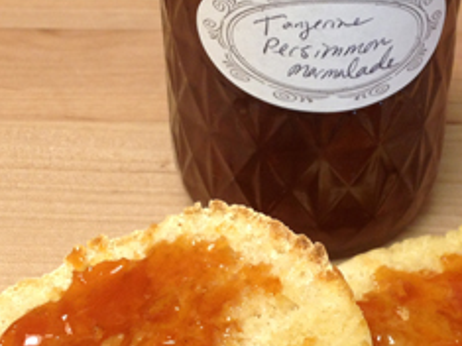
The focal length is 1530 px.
Q1. How far into the scene is the label on jar @ 323,38, counting from the camera? (in cm) Just the number.
A1. 32.0

